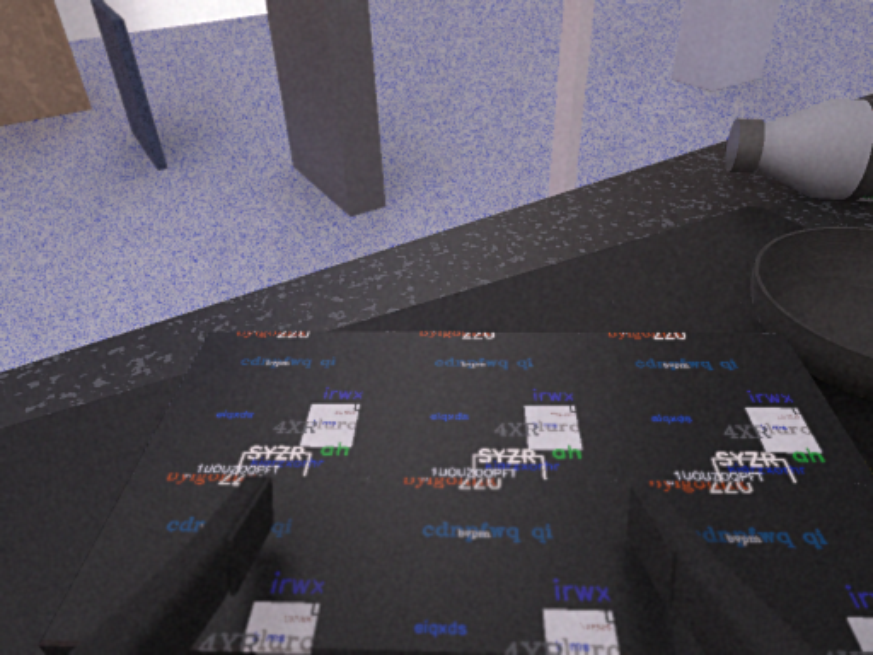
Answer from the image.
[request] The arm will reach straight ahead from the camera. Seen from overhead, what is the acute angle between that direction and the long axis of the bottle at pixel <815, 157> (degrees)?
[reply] 77 degrees
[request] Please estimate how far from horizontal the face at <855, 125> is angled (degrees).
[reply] 41 degrees
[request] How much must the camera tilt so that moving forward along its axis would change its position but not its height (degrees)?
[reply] 37 degrees
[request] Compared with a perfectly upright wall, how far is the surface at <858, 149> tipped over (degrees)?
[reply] 22 degrees
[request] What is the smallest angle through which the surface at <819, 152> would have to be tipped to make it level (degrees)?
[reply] 76 degrees
